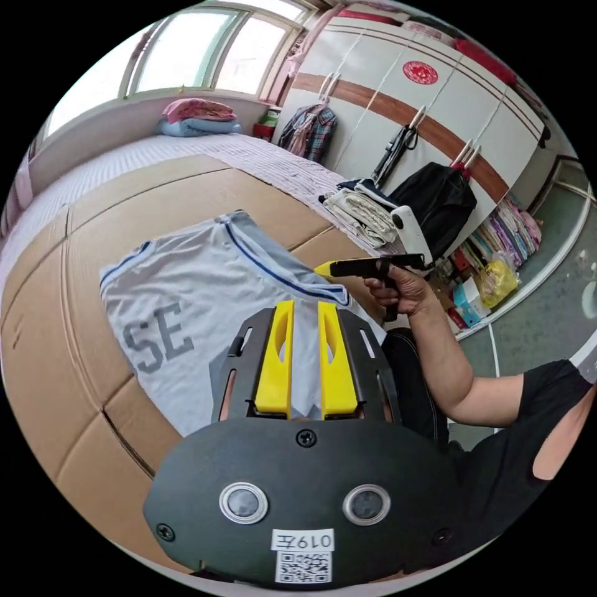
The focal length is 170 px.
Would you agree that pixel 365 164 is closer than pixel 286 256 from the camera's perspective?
No

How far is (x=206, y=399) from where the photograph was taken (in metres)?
0.21

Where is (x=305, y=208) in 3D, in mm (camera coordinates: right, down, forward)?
(11, -343, 576)

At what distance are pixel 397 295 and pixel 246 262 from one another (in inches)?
12.09

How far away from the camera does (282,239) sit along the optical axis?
0.45 meters

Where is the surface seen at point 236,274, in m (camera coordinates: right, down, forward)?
(-0.121, -0.054, 0.309)

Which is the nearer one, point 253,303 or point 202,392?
point 202,392

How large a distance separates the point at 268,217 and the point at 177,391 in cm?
48.4

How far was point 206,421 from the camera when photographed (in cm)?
19.0

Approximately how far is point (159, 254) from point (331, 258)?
1.387ft

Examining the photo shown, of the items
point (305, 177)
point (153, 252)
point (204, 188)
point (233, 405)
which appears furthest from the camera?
point (305, 177)

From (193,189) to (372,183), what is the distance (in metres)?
0.86

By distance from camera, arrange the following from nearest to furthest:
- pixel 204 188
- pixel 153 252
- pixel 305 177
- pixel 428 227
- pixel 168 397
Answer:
1. pixel 168 397
2. pixel 153 252
3. pixel 204 188
4. pixel 305 177
5. pixel 428 227

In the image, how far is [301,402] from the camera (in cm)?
25.9

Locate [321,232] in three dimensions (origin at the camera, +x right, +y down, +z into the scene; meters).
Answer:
(0.061, -0.225, 0.526)

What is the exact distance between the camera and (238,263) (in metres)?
0.33

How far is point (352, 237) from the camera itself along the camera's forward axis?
2.044 feet

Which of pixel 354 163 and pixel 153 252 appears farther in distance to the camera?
pixel 354 163

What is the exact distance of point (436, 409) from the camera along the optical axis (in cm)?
31.0

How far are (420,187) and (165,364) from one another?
6.597 ft

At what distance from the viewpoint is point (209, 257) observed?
1.026ft

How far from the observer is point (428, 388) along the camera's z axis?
1.079 feet

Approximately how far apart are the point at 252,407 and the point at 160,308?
291 mm
